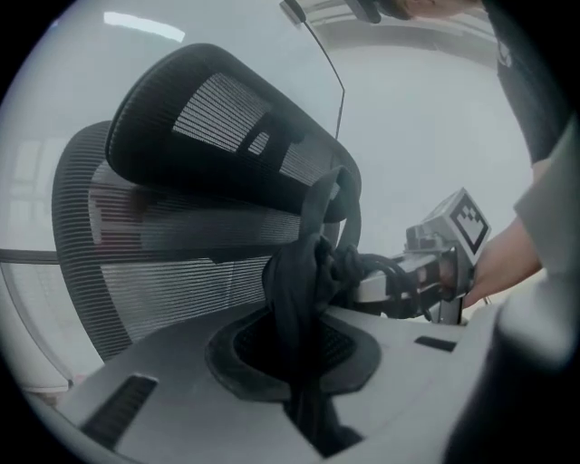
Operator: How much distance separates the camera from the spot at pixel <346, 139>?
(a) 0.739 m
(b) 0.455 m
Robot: (a)
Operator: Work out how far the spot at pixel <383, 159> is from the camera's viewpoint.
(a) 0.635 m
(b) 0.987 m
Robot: (a)
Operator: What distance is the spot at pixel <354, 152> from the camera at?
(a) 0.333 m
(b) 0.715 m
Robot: (b)
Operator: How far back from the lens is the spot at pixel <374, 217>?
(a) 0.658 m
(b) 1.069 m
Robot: (a)
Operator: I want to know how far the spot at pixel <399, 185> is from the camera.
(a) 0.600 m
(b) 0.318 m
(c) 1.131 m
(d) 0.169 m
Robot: (a)
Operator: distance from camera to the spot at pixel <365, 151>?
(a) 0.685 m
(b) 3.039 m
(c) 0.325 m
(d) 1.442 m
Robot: (a)
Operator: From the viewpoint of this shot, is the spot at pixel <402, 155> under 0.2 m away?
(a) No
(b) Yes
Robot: (a)
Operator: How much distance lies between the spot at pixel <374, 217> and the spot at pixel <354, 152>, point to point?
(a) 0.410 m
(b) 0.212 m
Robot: (a)
